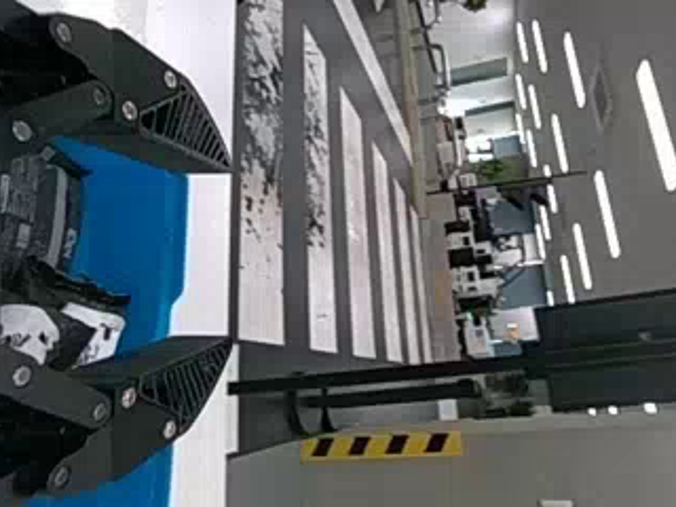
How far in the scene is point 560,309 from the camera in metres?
1.46

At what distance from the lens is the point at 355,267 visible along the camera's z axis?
3.62 m

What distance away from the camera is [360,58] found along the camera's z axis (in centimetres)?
475.3

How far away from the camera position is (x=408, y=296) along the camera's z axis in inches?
213.61

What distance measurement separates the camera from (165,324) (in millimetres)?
364

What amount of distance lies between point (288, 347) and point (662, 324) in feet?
5.41

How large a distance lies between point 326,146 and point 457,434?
2157 mm

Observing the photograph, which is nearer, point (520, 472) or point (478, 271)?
point (520, 472)

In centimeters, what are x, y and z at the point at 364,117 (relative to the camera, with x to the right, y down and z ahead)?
(27.2, -136.1, 456.6)

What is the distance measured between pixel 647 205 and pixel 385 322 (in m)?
3.11

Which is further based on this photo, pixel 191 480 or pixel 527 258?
pixel 527 258

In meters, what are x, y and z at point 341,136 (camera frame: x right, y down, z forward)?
(0.034, -0.951, 3.731)

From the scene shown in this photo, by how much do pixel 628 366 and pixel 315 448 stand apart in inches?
59.56

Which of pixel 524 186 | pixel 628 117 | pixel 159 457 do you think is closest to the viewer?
pixel 159 457

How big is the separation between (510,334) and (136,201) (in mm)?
11576

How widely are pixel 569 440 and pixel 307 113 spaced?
7.986 feet

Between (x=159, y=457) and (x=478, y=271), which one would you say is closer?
(x=159, y=457)

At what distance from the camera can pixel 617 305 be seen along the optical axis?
4.591 feet

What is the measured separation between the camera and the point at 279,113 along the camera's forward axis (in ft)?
8.76

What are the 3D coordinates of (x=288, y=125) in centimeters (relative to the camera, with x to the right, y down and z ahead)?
(-28.6, -75.7, 275.2)

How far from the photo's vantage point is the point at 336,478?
2217mm

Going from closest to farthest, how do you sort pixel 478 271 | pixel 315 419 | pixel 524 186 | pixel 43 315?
pixel 43 315 < pixel 315 419 < pixel 524 186 < pixel 478 271

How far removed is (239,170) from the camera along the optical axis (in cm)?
215.3
